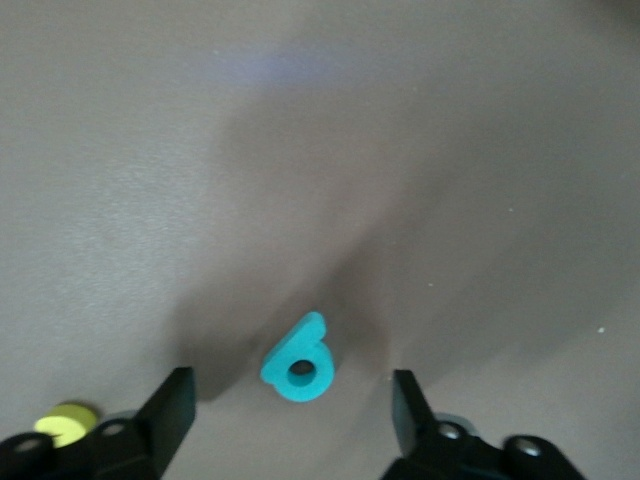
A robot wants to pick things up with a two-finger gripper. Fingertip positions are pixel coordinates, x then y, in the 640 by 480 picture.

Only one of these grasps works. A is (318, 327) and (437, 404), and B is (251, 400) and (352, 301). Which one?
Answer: B

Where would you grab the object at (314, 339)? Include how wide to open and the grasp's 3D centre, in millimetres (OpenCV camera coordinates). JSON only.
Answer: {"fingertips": [[257, 330], [348, 389]], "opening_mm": 44, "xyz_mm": [-7, 47, 152]}

